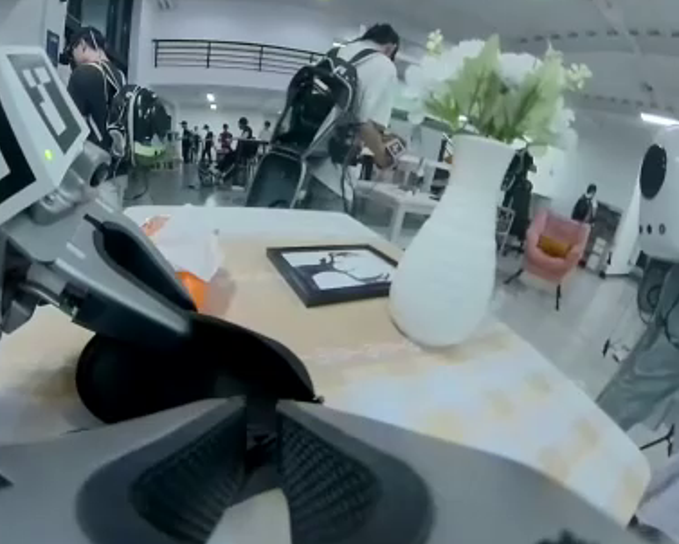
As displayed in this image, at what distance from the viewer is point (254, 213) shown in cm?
63.8

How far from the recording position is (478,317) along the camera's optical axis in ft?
0.883

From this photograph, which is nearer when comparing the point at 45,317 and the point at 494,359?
the point at 45,317

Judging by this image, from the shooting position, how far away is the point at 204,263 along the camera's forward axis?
253mm

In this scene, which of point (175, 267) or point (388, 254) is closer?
point (175, 267)

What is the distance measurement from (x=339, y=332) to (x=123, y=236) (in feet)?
0.717

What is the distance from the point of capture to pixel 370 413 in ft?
0.647

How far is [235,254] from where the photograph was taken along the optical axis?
0.398 metres

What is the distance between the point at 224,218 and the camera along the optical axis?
1.826 feet

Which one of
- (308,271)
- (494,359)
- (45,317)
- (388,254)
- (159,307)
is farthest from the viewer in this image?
(388,254)

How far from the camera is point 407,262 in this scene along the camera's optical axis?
0.943 ft

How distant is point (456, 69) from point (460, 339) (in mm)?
248

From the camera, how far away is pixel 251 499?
0.127 m

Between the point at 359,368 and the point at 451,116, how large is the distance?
0.810 feet

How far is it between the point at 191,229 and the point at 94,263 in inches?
6.77

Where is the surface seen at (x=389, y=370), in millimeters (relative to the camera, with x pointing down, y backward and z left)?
(88, -246, -48)

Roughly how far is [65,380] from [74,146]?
175 mm

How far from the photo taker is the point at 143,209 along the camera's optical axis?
0.517 m

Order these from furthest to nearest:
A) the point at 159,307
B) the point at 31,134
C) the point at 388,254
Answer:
1. the point at 388,254
2. the point at 159,307
3. the point at 31,134

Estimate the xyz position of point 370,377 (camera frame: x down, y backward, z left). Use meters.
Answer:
(0.090, -0.232, -0.029)

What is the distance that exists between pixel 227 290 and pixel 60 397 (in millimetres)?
209

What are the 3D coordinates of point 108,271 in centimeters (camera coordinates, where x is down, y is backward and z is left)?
(0.0, -10.9, 11.9)

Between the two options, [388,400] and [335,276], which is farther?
[335,276]
